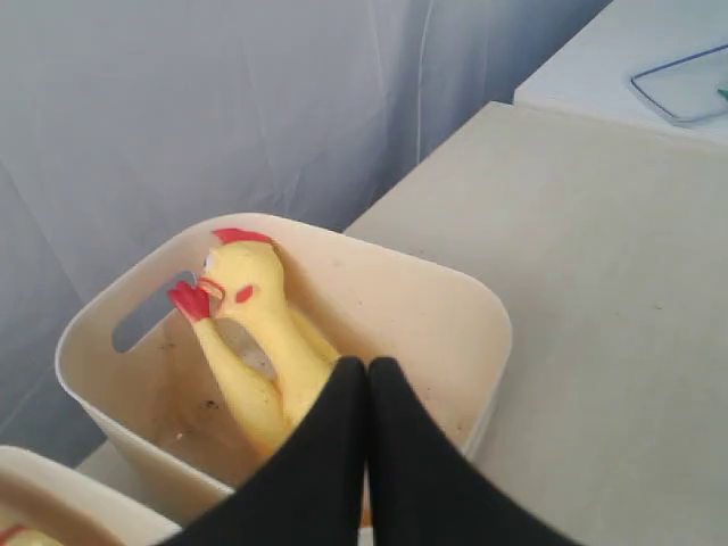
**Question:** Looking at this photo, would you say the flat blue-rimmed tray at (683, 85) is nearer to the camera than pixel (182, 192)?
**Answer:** No

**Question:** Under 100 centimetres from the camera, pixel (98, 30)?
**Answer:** Yes

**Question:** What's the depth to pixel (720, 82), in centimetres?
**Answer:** 80 centimetres

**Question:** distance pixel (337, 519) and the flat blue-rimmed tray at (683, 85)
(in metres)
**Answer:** 0.90 metres

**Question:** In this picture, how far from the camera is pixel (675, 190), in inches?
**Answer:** 25 inches

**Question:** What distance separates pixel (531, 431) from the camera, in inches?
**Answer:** 17 inches

